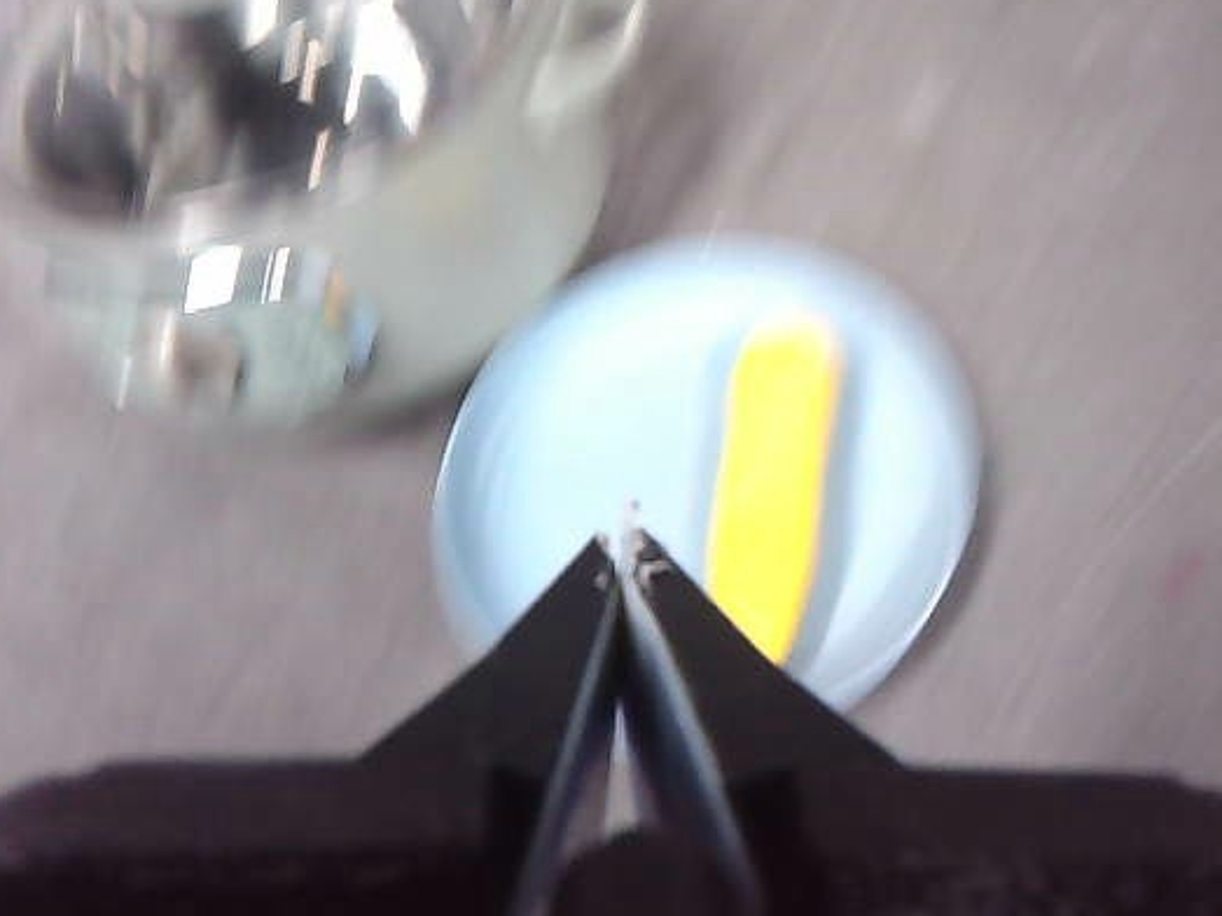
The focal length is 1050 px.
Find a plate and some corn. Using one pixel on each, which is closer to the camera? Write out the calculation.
Plate: pixel (585, 431), depth ≈ 43.5 cm
Corn: pixel (772, 454), depth ≈ 37.7 cm
Depths: 37.7 < 43.5
Closer to the camera: corn
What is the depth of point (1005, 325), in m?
0.44
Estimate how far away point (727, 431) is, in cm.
39.3
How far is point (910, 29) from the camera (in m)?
0.56
